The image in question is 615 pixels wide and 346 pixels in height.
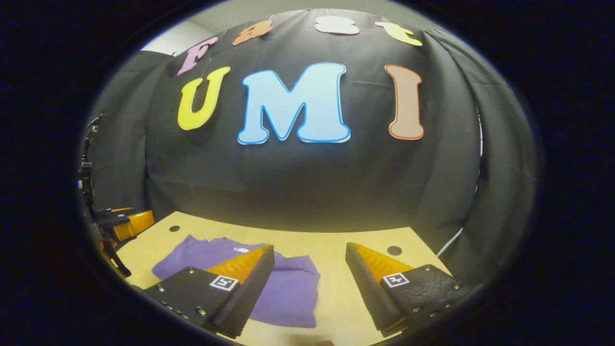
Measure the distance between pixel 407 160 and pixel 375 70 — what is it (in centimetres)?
35.6

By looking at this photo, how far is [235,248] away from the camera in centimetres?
37.6

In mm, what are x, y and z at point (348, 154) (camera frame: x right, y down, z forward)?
(117, -71, 429)

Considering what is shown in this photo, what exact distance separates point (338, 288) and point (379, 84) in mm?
649

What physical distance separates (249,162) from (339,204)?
0.322 meters

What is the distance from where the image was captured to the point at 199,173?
0.490 m

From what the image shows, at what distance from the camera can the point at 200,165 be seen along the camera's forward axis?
482 millimetres

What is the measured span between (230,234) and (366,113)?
626 mm

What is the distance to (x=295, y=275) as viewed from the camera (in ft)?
0.946

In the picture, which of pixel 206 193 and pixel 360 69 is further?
pixel 206 193

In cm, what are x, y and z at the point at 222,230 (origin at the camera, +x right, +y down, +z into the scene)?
(-31.6, 22.4, 47.4)

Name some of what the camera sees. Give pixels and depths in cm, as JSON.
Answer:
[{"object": "garment", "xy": [288, 293], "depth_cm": 23.2}, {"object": "table", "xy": [331, 245], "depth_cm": 43.2}, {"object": "small white tag", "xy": [241, 250], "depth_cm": 37.3}]

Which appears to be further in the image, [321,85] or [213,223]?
[213,223]

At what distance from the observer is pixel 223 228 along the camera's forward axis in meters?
0.482

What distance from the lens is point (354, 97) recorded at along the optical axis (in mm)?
385

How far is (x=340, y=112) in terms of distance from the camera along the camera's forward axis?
0.394 metres

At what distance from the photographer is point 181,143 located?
46.7cm
